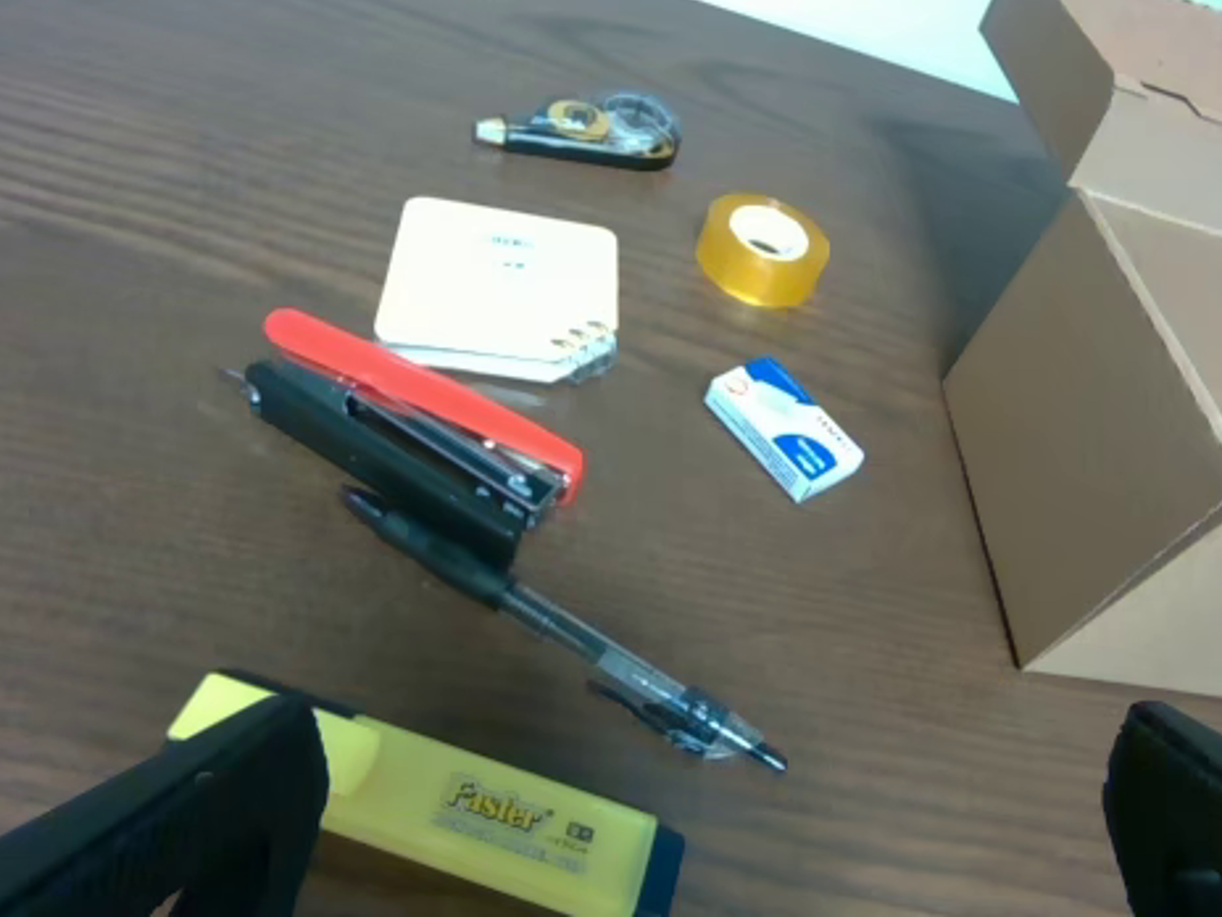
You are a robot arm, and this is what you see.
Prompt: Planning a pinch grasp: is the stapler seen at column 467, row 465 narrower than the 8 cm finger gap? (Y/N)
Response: Y

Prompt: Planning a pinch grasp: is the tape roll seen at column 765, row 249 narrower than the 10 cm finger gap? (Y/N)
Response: Y

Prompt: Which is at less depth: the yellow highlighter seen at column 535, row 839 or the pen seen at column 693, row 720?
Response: the yellow highlighter

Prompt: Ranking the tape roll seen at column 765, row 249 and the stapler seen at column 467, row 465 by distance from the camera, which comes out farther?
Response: the tape roll

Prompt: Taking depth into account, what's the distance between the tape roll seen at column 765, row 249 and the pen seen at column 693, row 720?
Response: 20.4 cm

